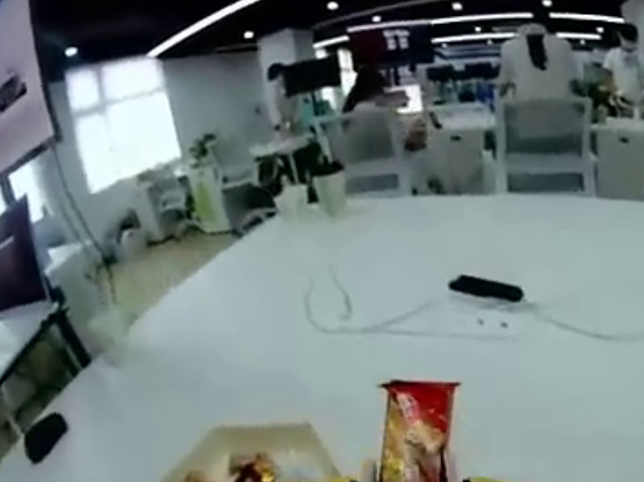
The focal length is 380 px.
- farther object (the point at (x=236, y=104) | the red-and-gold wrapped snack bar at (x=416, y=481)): point at (x=236, y=104)
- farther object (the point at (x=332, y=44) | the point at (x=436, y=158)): point at (x=332, y=44)
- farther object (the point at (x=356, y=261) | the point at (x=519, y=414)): point at (x=356, y=261)
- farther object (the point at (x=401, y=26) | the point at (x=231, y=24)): point at (x=231, y=24)
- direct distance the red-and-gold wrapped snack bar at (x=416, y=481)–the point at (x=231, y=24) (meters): 6.39
